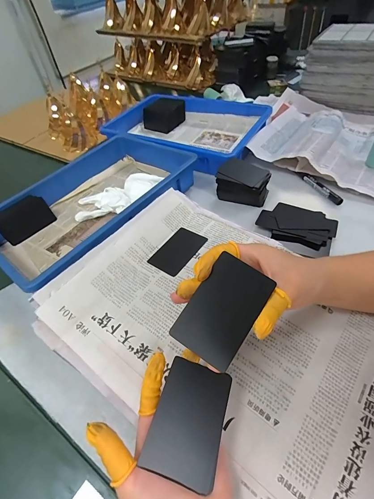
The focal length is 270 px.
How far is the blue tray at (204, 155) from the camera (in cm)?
68.5
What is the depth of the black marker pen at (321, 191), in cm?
52.0
